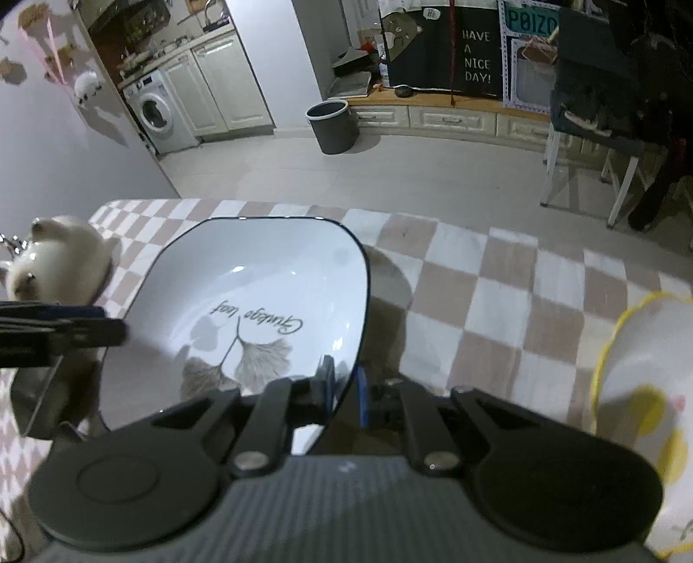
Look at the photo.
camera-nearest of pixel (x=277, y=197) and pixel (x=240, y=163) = pixel (x=277, y=197)
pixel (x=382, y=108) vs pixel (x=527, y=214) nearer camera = pixel (x=527, y=214)
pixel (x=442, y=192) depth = 138 centimetres
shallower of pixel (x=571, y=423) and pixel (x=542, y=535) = pixel (x=542, y=535)
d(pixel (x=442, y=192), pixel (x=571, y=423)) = 138 centimetres
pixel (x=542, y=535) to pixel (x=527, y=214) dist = 145 centimetres
